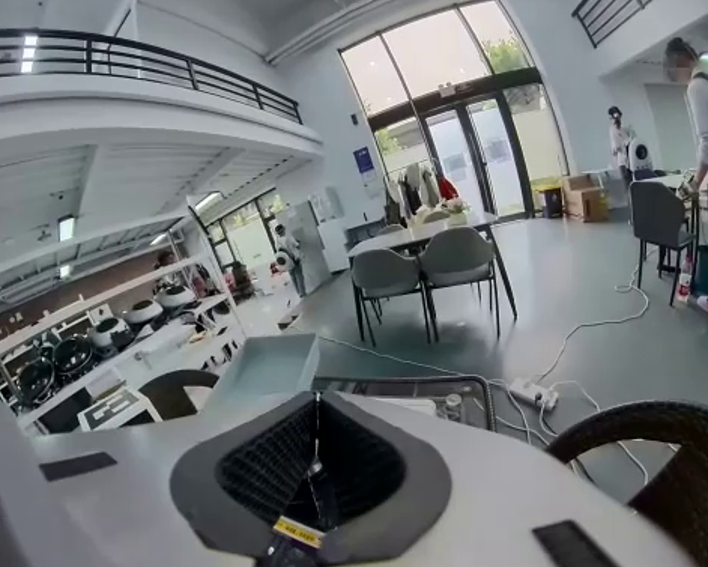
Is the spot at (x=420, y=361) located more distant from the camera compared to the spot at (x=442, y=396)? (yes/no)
Yes.
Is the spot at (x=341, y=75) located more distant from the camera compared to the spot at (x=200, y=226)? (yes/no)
Yes.
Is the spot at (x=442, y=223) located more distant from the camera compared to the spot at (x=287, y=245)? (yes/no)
No.
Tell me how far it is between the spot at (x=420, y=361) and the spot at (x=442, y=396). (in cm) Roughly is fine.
Approx. 114 cm.
